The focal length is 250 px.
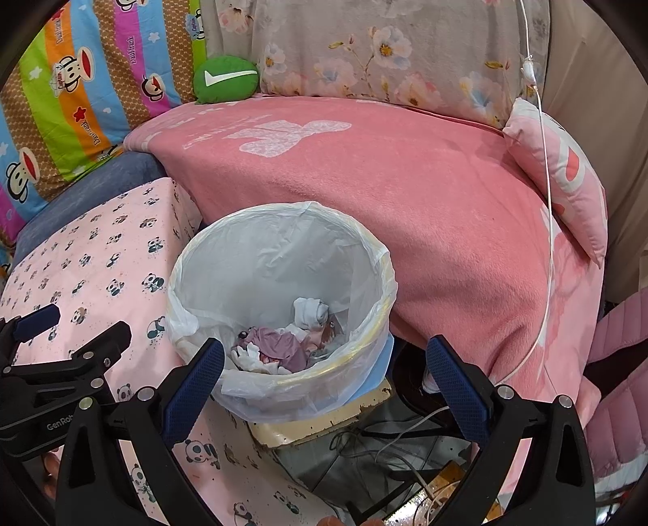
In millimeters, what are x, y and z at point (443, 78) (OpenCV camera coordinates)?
(381, -630, 562)

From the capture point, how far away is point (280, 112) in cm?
65.6

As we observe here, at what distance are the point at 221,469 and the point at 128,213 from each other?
473 millimetres

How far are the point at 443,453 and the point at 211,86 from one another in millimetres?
1870

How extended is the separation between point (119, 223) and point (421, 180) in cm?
53.6

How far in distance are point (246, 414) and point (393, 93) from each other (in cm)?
99.5

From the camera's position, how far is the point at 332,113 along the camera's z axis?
61.3cm

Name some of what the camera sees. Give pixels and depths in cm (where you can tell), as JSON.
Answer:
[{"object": "thin white cord", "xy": [547, 170]}, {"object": "chipped cream-coloured block", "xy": [321, 421]}, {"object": "bin", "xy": [280, 227], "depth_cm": 35.1}, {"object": "pink blanket", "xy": [425, 194], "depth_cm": 31.6}, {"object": "pink pillow", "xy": [567, 178]}]

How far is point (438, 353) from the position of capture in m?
0.096

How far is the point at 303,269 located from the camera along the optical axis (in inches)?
15.70

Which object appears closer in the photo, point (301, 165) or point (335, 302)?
point (301, 165)

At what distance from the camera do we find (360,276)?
12.18 inches

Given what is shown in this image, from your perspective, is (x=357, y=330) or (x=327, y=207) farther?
(x=327, y=207)

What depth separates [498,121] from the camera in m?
0.559

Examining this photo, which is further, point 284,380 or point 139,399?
point 284,380

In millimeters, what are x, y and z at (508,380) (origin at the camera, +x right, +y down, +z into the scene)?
(229, 135, 231)

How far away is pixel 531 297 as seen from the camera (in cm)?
21.3

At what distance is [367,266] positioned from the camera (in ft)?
0.954
